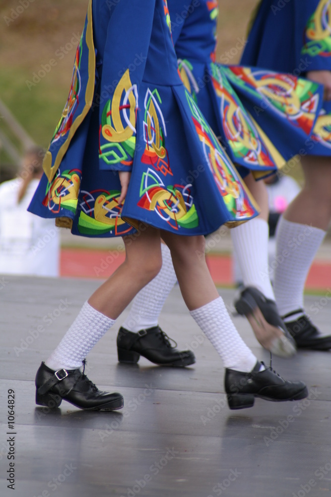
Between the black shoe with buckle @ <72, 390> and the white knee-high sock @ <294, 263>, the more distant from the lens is the white knee-high sock.
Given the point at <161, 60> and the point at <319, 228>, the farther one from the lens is the point at <319, 228>.
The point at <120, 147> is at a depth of 208 centimeters.
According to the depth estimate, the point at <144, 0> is 209 centimeters from the camera.
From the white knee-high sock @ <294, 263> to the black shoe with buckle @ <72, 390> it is 99 centimeters.
